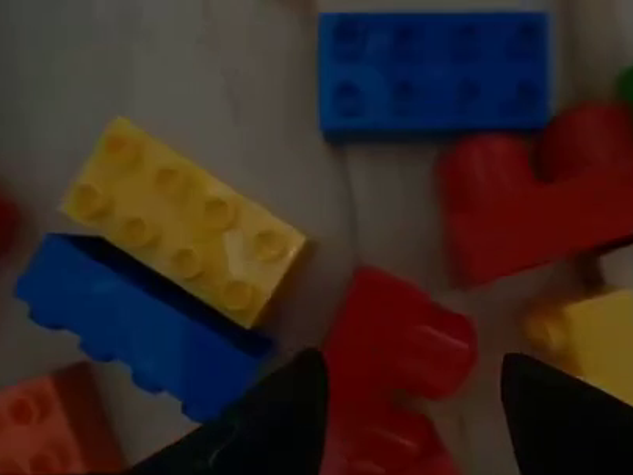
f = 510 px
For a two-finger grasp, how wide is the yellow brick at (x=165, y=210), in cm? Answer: I'd estimate 3.0 centimeters.
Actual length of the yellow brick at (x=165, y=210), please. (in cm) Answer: 6.4 centimeters end to end.
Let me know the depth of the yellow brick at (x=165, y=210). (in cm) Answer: The yellow brick at (x=165, y=210) sits about 14.2 centimeters away.
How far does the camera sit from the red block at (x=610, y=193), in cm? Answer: Maybe 13.0 centimeters.
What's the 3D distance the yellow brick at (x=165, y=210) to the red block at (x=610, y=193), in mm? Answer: Approximately 120 millimeters.
